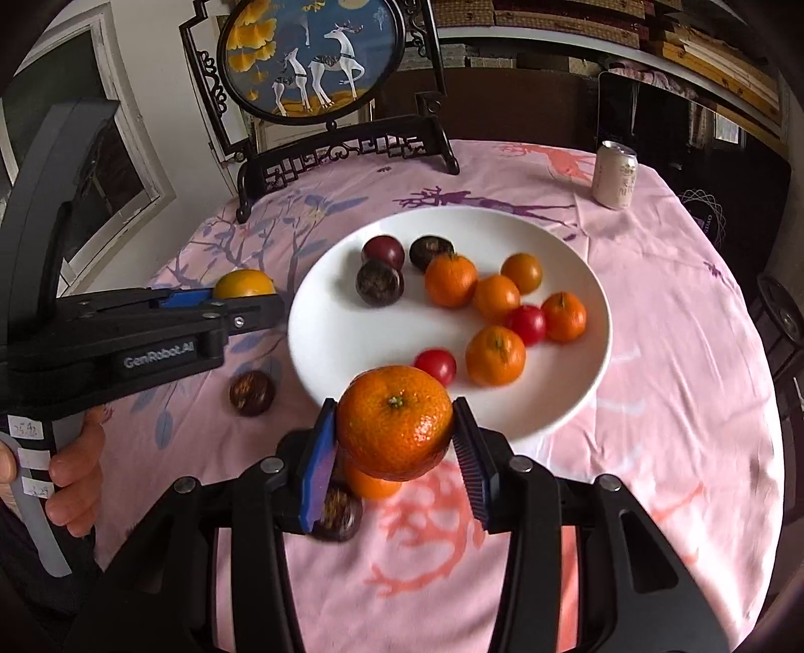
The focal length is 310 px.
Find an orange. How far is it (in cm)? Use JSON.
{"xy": [395, 411], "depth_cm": 10.3}
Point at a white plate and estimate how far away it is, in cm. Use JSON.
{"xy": [339, 338], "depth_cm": 25.2}
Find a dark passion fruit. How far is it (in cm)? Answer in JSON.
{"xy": [425, 248], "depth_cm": 27.9}
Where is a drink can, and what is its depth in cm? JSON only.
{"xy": [615, 166], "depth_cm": 29.2}
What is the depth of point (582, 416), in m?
0.183
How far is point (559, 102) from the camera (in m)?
0.736
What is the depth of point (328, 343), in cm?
24.5
